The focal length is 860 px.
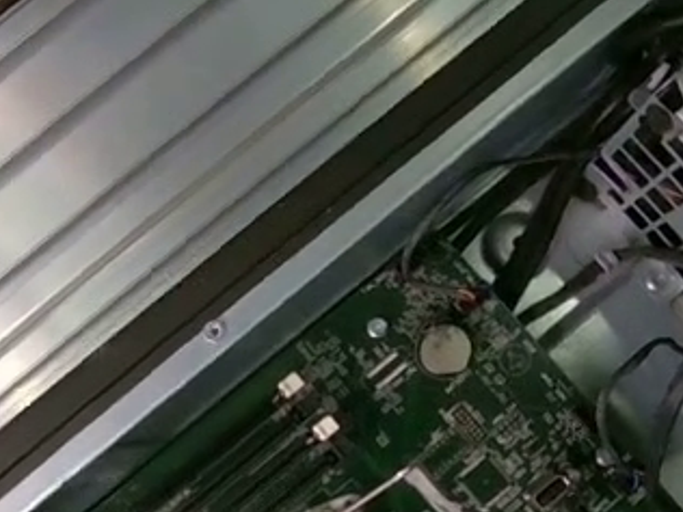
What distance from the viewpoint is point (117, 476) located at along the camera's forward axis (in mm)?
314

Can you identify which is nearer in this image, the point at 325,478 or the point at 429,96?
the point at 429,96

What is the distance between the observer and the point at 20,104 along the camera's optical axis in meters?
0.384

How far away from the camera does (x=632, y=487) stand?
0.321m

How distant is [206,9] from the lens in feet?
1.282

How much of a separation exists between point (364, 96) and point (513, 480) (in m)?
0.177

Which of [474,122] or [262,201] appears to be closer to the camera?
[474,122]

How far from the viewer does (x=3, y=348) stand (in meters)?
0.367

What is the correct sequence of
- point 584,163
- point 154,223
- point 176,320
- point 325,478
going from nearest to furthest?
point 176,320
point 325,478
point 584,163
point 154,223

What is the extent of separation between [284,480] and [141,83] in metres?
0.187

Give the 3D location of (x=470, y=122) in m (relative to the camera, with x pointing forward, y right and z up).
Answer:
(0.196, 0.029, 0.030)

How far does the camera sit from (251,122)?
383 millimetres

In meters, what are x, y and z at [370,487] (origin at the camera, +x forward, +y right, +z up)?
(0.326, 0.011, -0.089)

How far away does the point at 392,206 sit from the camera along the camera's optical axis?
7.61 inches

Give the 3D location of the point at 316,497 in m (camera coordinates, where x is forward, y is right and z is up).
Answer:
(0.324, -0.010, -0.093)

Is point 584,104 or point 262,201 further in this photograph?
point 262,201

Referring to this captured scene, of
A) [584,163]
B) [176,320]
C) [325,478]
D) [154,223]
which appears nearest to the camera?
[176,320]

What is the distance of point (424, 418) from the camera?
33.0 cm

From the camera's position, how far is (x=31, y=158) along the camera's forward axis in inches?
15.00

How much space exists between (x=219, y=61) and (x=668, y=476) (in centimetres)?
25.8

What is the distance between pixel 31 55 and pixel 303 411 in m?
0.207

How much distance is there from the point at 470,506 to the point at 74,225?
20.6 cm

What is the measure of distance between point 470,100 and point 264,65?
20.6 cm
